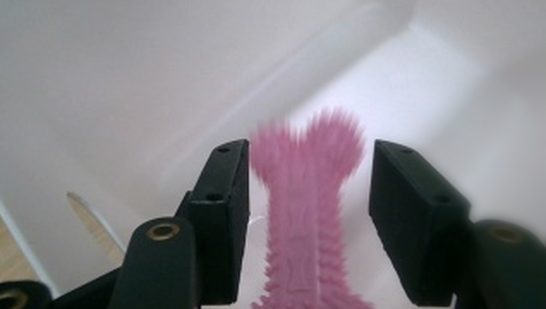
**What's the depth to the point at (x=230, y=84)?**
252 mm.

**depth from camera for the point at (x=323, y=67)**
273 mm.

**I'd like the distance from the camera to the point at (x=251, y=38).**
235 mm.

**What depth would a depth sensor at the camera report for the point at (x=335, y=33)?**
280 mm.

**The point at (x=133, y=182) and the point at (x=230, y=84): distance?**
90 mm.

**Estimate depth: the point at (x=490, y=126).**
250 mm.

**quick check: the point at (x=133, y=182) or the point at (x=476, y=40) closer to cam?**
The point at (x=133, y=182).

